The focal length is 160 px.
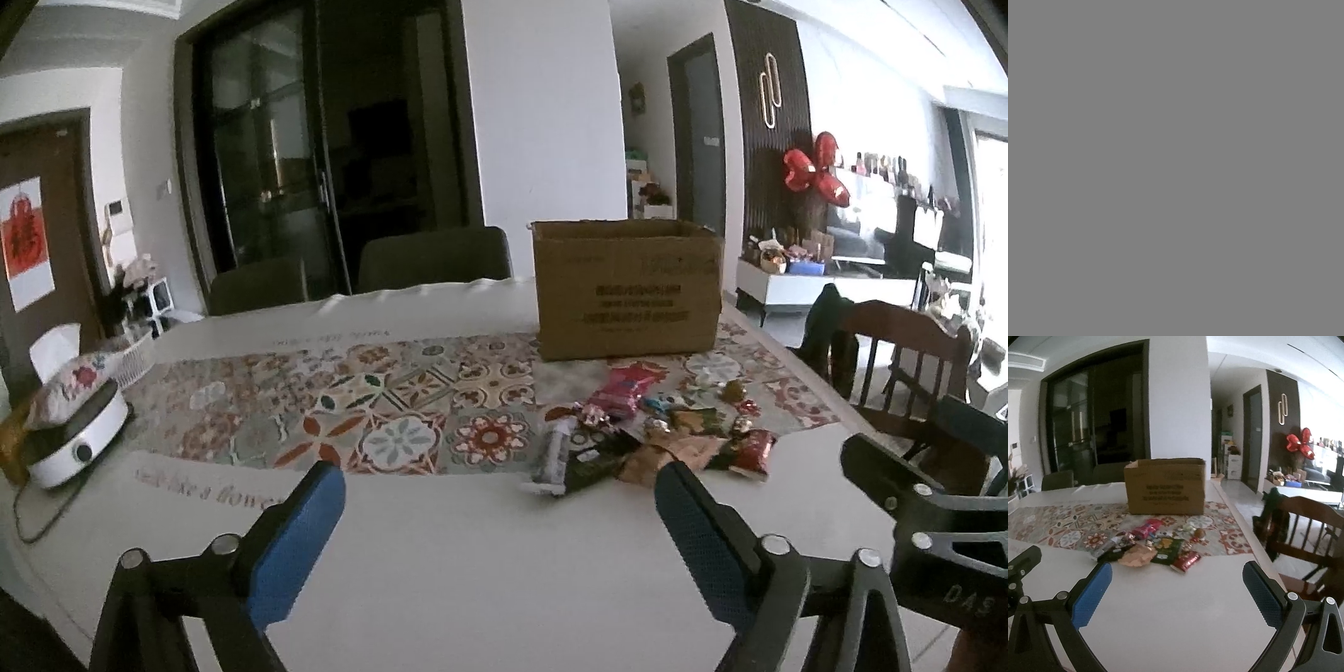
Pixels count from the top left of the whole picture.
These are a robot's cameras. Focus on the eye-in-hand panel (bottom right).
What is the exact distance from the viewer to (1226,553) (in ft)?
1.03

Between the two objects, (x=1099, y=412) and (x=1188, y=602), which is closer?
(x=1188, y=602)

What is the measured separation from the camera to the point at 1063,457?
5.393 feet

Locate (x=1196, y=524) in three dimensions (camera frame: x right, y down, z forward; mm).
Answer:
(57, 55, 428)

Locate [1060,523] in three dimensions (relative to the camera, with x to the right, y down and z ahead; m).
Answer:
(-0.410, 0.060, 0.454)

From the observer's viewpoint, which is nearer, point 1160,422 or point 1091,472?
point 1160,422

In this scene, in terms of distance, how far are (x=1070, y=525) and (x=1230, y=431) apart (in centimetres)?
443.5

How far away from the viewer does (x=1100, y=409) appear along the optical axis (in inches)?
57.67

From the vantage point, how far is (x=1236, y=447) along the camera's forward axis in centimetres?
356.1

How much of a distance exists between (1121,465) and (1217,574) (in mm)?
841

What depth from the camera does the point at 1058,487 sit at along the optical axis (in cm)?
90.2

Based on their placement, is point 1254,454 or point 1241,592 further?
point 1254,454

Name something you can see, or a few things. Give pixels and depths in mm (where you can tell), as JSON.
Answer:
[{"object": "wooden chair", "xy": [1316, 509]}, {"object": "red packet", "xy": [1185, 562], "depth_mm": 275}, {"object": "box", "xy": [1166, 486], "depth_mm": 440}]

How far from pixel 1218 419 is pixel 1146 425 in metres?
3.53

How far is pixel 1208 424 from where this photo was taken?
1.40 meters

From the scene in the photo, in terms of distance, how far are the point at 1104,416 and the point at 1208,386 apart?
1.17 meters

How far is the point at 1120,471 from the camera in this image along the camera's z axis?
905 millimetres

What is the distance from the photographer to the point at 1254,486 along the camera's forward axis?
288.5 cm
